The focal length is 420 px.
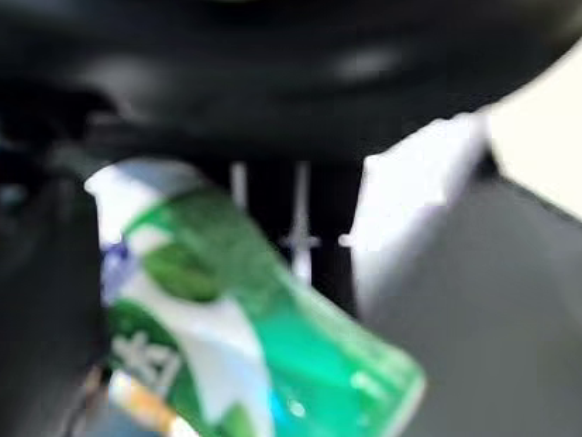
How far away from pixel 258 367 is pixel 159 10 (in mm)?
64

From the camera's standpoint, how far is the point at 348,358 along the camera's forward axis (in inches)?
3.34

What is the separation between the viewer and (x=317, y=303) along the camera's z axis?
9.5cm

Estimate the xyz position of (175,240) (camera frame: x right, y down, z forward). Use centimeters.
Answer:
(-2.4, 0.5, 8.5)

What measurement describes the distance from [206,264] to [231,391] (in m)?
0.026

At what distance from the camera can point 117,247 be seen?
0.085 metres

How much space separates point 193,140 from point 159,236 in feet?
0.081

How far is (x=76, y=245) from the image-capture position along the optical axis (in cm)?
6.4

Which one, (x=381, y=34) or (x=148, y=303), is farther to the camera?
(x=148, y=303)

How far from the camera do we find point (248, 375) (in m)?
0.082

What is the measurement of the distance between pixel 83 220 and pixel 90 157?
25 millimetres

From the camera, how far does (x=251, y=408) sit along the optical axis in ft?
0.265

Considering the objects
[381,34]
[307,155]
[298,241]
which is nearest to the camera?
[381,34]

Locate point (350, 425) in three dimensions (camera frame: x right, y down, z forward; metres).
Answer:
(0.011, 0.039, 0.078)

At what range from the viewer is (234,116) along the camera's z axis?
6.2 centimetres

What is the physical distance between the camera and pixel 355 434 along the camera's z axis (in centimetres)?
7.7

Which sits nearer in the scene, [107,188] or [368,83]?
[368,83]

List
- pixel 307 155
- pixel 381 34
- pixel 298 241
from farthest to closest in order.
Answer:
1. pixel 298 241
2. pixel 307 155
3. pixel 381 34

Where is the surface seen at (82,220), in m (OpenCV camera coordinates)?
(-0.032, 0.000, 0.064)

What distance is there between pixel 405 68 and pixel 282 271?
0.053m

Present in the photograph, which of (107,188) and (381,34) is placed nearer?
(381,34)

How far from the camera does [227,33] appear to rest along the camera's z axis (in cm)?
4.9

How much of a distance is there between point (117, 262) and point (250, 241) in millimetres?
28
